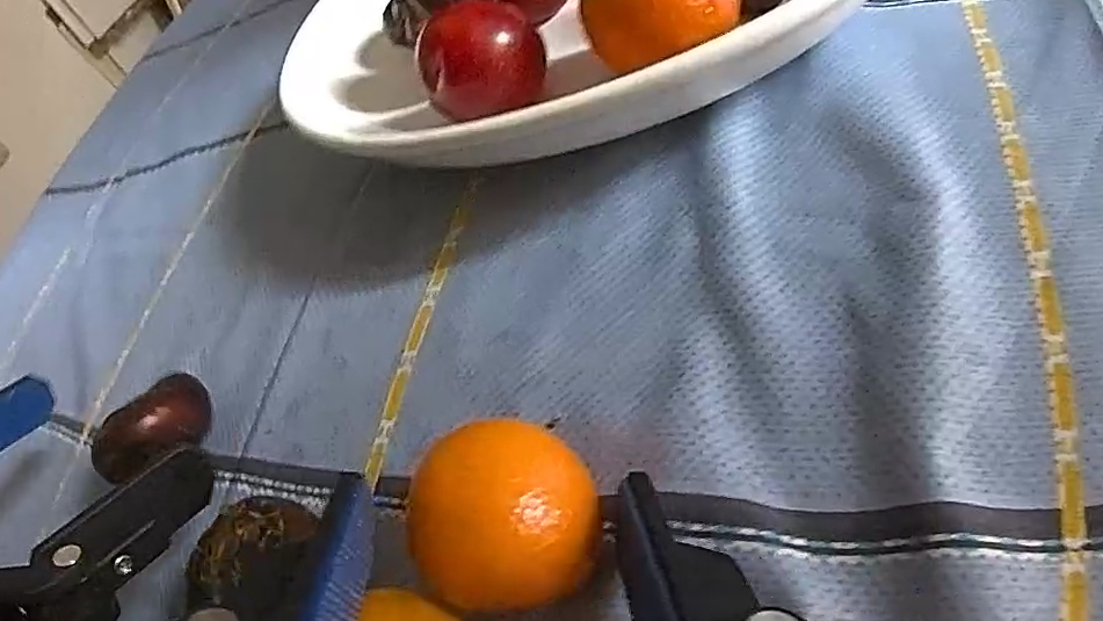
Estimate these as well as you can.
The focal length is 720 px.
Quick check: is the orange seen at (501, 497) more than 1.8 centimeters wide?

yep

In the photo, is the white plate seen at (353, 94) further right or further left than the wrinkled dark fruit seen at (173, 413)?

right

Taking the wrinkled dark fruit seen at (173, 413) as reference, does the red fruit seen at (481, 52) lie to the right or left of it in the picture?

right

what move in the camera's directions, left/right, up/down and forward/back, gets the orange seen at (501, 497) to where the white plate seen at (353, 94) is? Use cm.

left by 6 centimeters, up by 12 centimeters, forward by 15 centimeters

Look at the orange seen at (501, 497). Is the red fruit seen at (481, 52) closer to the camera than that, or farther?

farther

